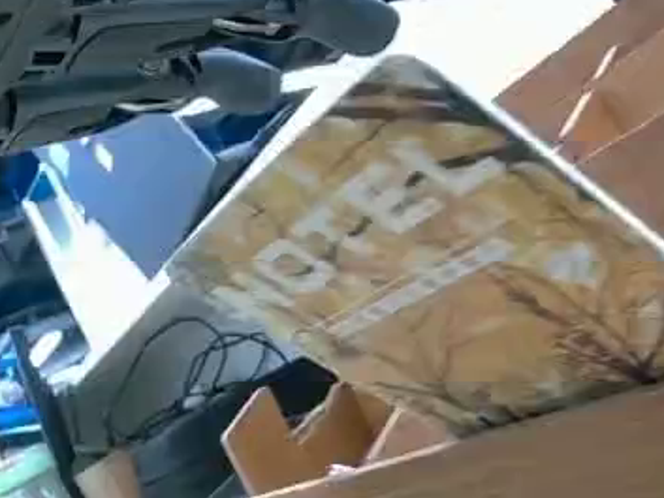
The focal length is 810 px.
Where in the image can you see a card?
(458, 256)

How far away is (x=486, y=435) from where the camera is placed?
10.2 centimetres

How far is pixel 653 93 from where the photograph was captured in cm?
20.8

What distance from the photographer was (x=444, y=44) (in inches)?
18.71

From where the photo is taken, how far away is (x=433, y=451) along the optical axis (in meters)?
0.110

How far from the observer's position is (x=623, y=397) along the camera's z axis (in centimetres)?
8.5
